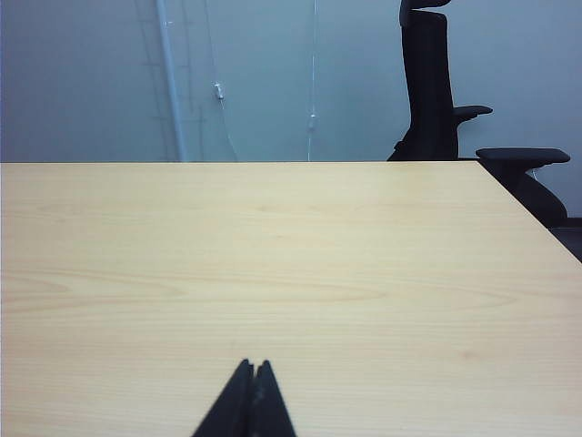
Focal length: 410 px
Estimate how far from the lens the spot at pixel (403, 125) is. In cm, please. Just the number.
193.1
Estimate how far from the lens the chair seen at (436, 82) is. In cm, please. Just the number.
123.7
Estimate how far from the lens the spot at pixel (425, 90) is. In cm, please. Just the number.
126.0
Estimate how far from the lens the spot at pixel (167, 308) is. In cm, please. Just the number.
37.6
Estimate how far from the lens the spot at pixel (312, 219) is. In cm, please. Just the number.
53.3
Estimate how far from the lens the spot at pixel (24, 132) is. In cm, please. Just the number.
201.2
